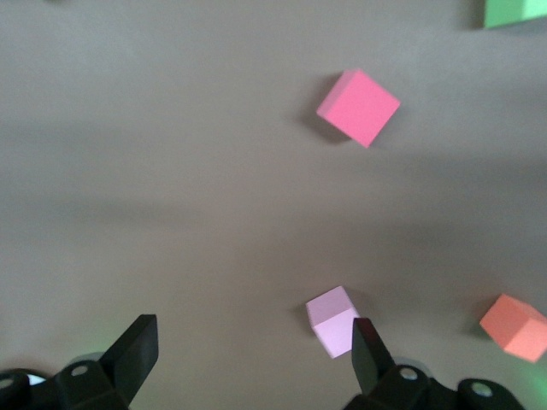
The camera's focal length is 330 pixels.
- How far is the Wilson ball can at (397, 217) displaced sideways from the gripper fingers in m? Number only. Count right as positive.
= not visible
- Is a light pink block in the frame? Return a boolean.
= true
